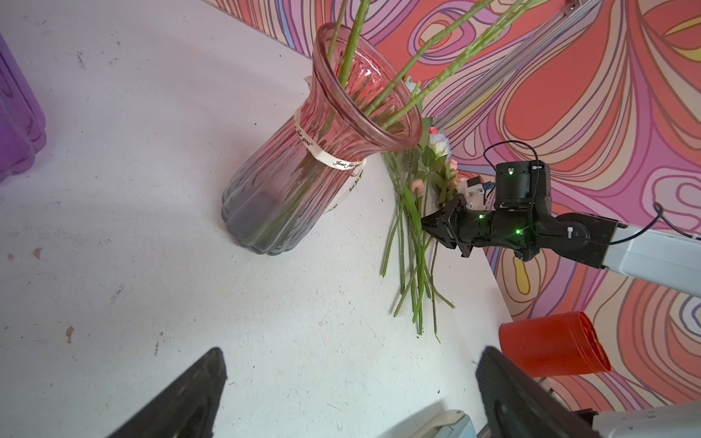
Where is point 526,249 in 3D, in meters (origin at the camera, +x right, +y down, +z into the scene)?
(0.260, 0.041, 0.382)

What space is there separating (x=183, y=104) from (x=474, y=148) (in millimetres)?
781

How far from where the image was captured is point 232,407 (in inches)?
9.23

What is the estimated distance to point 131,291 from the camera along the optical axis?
8.78 inches

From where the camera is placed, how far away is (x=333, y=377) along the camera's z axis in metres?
0.30

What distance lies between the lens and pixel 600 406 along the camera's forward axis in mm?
568

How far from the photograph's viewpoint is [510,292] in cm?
71.2

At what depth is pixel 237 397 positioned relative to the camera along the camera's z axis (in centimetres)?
24.0

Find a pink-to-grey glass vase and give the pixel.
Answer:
(295,177)

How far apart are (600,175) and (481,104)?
36.6 cm

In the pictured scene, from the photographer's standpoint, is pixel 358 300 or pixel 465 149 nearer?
pixel 358 300

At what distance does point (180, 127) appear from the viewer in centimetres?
31.0

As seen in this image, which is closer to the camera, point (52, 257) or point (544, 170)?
point (52, 257)

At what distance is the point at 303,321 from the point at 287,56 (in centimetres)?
46.8

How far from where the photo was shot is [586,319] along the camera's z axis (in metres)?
0.52

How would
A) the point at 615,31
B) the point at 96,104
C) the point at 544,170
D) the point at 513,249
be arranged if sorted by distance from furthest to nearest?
1. the point at 615,31
2. the point at 513,249
3. the point at 544,170
4. the point at 96,104

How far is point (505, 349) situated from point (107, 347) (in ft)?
2.15

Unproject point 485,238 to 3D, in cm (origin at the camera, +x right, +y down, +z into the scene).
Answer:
(22.1, 3.0, 42.4)
